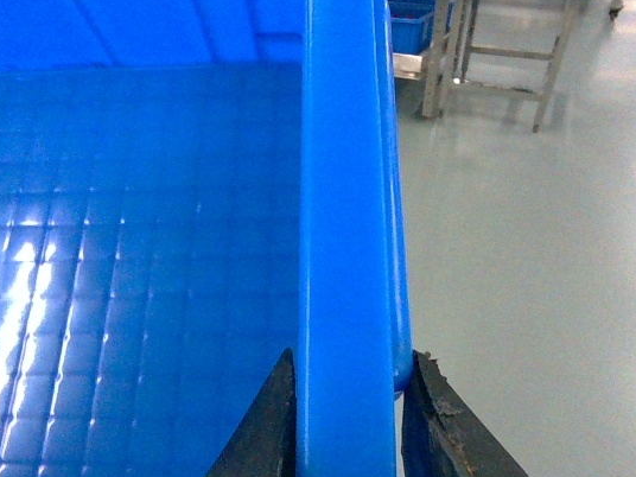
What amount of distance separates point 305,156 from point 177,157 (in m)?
0.20

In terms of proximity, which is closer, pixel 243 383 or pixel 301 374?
pixel 301 374

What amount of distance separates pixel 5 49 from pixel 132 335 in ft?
0.66

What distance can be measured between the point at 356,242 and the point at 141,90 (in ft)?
0.83

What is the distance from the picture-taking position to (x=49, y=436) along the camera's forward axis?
0.726 feet

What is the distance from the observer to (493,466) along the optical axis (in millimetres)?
70

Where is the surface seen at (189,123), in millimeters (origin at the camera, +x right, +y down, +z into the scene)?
(-76, -68, 281)

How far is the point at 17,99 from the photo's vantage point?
29.7 cm

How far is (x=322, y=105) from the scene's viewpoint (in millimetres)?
97

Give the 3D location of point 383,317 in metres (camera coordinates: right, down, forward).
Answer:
(0.011, 0.014, 0.082)

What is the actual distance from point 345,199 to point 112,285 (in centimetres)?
19.7

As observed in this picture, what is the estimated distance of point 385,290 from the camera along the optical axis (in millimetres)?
83

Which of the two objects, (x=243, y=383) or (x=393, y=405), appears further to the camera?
(x=243, y=383)

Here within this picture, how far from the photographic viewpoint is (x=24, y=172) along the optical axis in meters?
0.28

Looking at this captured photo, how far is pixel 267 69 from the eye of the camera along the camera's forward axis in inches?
11.32

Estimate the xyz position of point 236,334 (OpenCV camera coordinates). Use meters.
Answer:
(-0.040, 0.048, 0.234)

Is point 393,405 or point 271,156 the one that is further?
point 271,156

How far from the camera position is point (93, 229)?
25.8 cm

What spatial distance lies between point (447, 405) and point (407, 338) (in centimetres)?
1.3

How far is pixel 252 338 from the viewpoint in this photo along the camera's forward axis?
0.23 metres

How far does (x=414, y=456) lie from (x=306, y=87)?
74 mm
